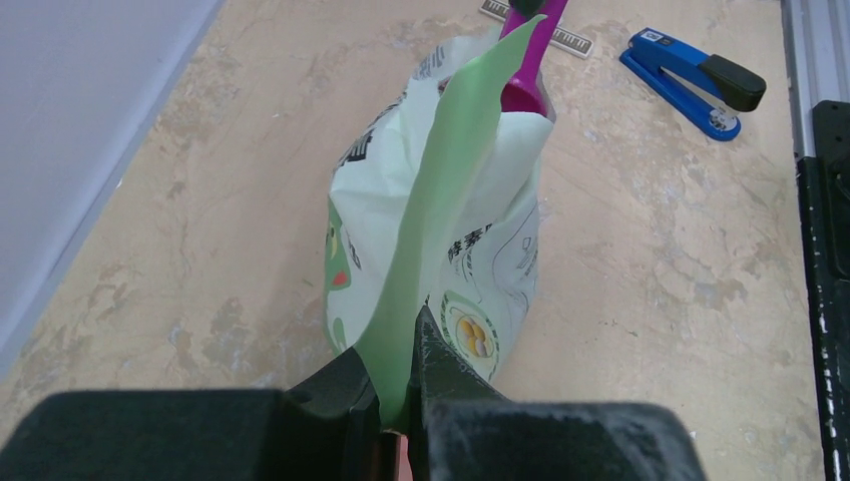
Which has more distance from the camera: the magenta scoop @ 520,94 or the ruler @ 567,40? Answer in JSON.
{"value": "ruler"}
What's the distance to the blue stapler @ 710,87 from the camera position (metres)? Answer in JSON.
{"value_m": 0.426}
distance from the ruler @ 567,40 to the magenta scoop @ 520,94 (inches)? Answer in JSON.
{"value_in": 14.5}
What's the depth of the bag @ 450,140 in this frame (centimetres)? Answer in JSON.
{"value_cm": 11.0}
